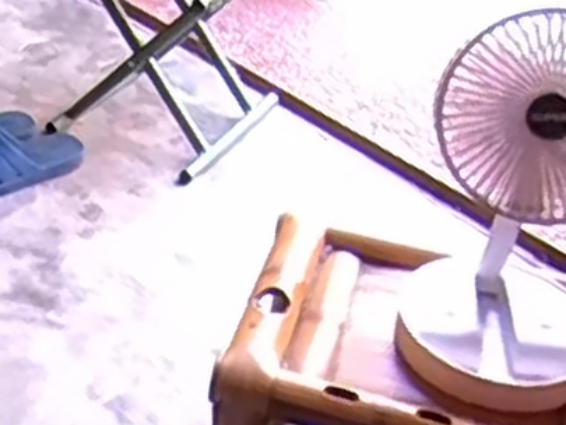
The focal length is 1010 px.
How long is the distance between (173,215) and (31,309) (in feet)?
0.915

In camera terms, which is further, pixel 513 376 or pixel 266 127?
pixel 266 127

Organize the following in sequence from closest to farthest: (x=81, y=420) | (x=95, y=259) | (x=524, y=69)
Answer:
(x=524, y=69)
(x=81, y=420)
(x=95, y=259)

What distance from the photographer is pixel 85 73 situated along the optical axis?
177.6 centimetres

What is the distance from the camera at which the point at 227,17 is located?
81.63 inches

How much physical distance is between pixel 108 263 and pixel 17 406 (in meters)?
0.279

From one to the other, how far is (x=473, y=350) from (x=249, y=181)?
71.6 centimetres

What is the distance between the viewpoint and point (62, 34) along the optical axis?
6.230ft

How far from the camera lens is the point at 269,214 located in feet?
4.857

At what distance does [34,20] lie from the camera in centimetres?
194.9

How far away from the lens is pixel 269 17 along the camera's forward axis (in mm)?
2104

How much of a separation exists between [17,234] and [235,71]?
547 mm

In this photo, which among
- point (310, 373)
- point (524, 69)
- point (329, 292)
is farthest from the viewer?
point (329, 292)

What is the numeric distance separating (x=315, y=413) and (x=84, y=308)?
518 mm

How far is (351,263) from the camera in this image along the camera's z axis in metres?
0.993

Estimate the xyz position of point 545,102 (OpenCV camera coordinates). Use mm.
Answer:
(192, -82, 781)

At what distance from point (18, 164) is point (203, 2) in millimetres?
356

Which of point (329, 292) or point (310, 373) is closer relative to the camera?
point (310, 373)

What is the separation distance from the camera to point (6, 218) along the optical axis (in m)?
1.396

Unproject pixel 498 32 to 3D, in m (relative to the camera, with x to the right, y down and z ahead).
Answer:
(0.157, -0.133, 0.769)

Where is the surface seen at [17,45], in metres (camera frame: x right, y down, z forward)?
(-0.500, -0.316, 1.854)

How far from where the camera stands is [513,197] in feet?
2.713
